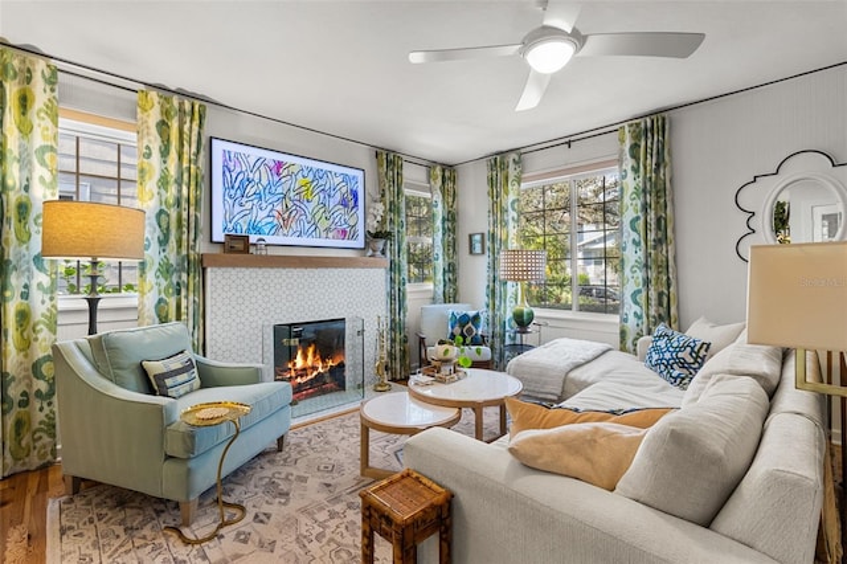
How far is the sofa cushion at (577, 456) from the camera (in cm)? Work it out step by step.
Edges: (510, 439), (633, 460)
Physical span ≈ 32.8 cm
Span in the image = √((633 − 510)² + (460 − 439)²) = 125 px
Focal length ≈ 410 px
Depth = focal length × physical span ÷ span in the image = 410 × 32.8 ÷ 125 = 107.6 cm
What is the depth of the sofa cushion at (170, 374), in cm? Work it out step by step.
Edges: (149, 382), (197, 369)
Physical span ≈ 29.4 cm
Span in the image = √((197 − 149)² + (382 − 369)²) = 50 px
Depth = focal length × physical span ÷ span in the image = 410 × 29.4 ÷ 50 = 241.1 cm
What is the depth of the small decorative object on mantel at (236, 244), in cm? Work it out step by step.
Edges: (223, 244), (250, 244)
Physical span ≈ 21.6 cm
Span in the image = 250 − 223 = 27 px
Depth = focal length × physical span ÷ span in the image = 410 × 21.6 ÷ 27 = 328.0 cm
